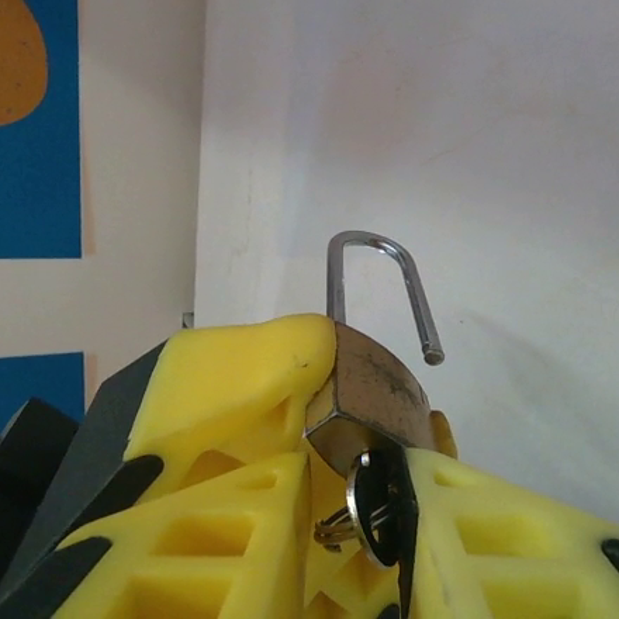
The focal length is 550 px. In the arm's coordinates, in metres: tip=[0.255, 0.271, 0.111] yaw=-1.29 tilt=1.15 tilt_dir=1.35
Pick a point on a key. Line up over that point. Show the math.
Key: pixel (387, 509)
Spot straight below the gripper: (353, 479)
Error right in the picture: about 0.006 m
Error up in the picture: about -0.004 m
Picture right, in the arm's axes = (cos(yaw), sin(yaw)) = (cos(-1.29), sin(-1.29)) = (0.277, -0.961)
Picture up, in the arm's axes = (-sin(yaw), cos(yaw)) = (0.961, 0.277)
Move = error right * picture right + error up * picture up = 0.006 * (0.277, -0.961) + (-0.004) * (0.961, 0.277) = (-0.002, -0.007) m
Goal = tip + move = (0.255, 0.271) + (-0.002, -0.007) = (0.253, 0.264) m
Distance to move = sqrt((-0.002)^2 + (-0.007)^2) = 0.007 m
Lined up before the move (within 0.02 m)? 0.007 < 0.02, so yes
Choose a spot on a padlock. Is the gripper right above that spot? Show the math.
Padlock: pixel (370, 390)
Spot straight below the gripper: (353, 479)
Error right in the picture: about -0.001 m
Error up in the picture: about 0.015 m
Picture right, in the arm's axes = (cos(yaw), sin(yaw)) = (cos(-1.29), sin(-1.29)) = (0.277, -0.961)
Picture up, in the arm's axes = (-sin(yaw), cos(yaw)) = (0.961, 0.277)
Move = error right * picture right + error up * picture up = -0.001 * (0.277, -0.961) + 0.015 * (0.961, 0.277) = (0.014, 0.005) m
Goal = tip + move = (0.255, 0.271) + (0.014, 0.005) = (0.269, 0.276) m
Distance to move = sqrt(0.014^2 + 0.005^2) = 0.015 m
Lined up (within 0.02 m)? 0.015 < 0.02, so yes
